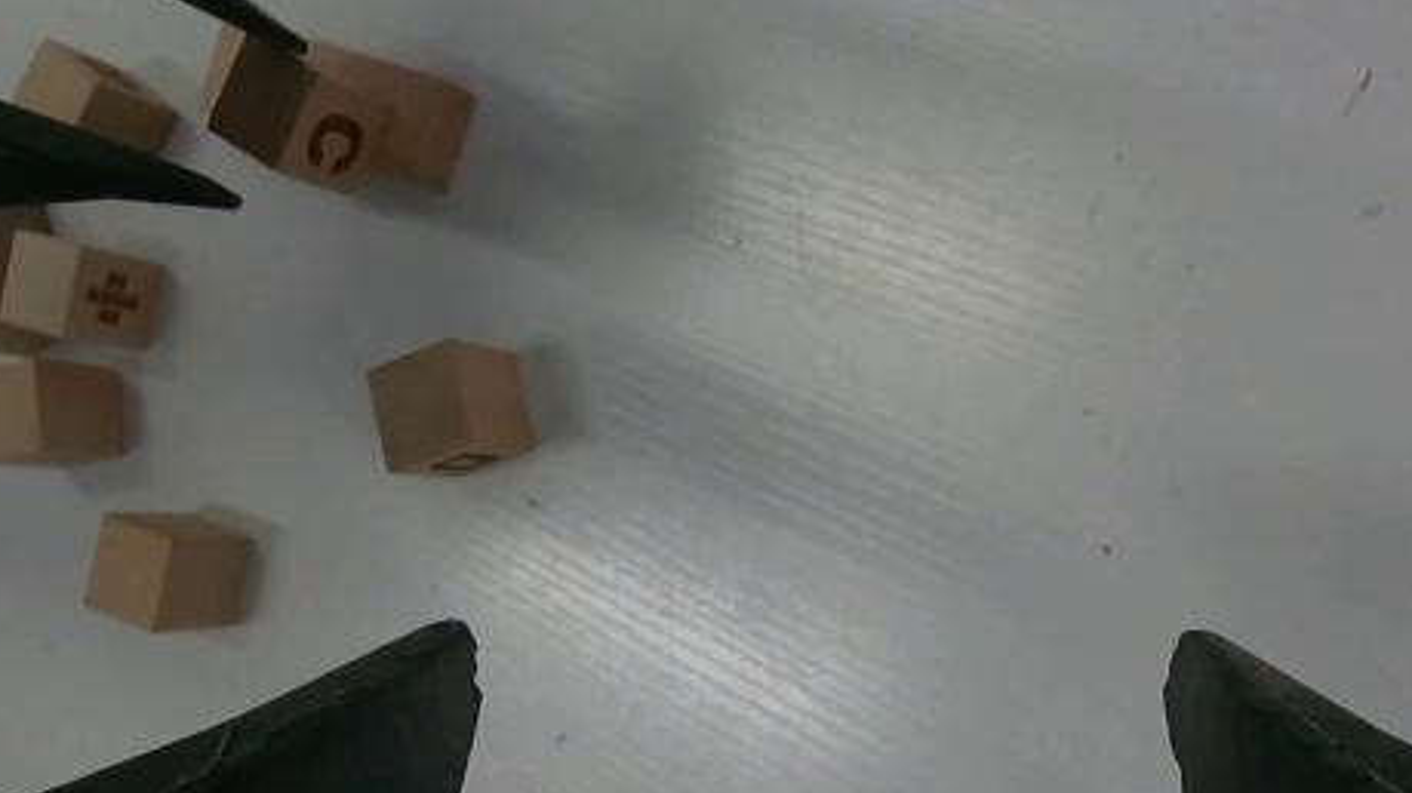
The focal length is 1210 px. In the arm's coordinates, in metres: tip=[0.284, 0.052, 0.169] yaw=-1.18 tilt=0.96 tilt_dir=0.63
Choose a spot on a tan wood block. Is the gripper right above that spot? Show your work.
Tan wood block: pixel (41, 410)
Spot straight below the gripper: (1053, 605)
Gap right in the image ≈ -0.310 m
Gap up in the image ≈ 0.055 m
Image right, in the arm's axes = (cos(yaw), sin(yaw)) = (cos(-1.18), sin(-1.18)) = (0.381, -0.925)
Image up, in the arm's axes = (-sin(yaw), cos(yaw)) = (0.925, 0.381)
Move = gap right * image right + gap up * image up = -0.310 * (0.381, -0.925) + 0.055 * (0.925, 0.381) = (-0.067, 0.308) m
Target = tip + move = (0.284, 0.052) + (-0.067, 0.308) = (0.217, 0.360) m
Length of the move = sqrt((-0.067)^2 + 0.308^2) = 0.315 m
Lined up (within 0.02 m)? 0.315 >= 0.02, so no
